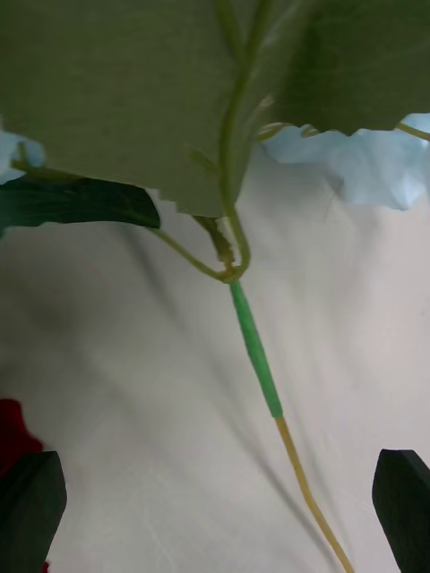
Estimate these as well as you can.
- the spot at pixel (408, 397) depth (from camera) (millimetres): 149
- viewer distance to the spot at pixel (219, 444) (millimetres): 138
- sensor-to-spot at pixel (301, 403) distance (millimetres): 142
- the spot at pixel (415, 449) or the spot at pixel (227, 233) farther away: spot at pixel (415, 449)
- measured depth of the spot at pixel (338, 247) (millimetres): 138
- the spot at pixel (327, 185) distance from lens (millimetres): 135
